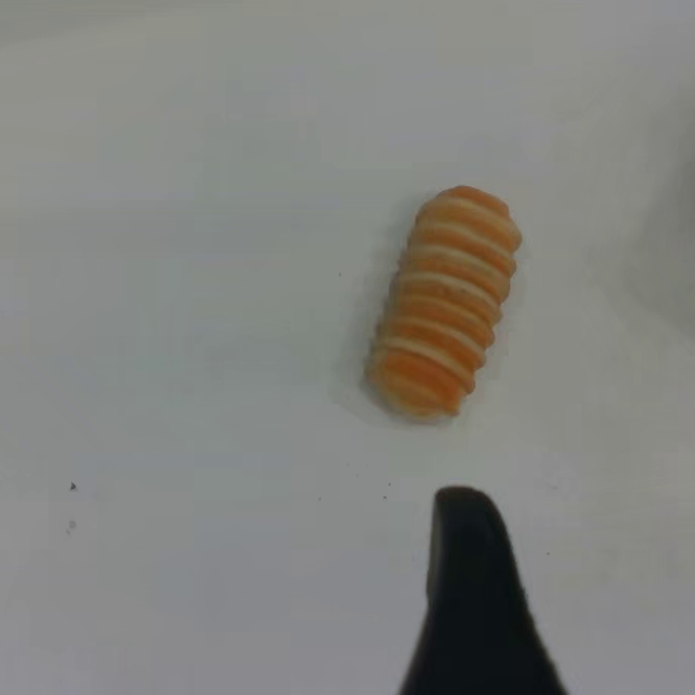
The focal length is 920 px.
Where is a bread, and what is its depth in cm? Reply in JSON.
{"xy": [444, 303], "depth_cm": 50.3}
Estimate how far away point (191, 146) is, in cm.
58.6
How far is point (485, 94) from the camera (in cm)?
61.5
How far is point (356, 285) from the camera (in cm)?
54.9
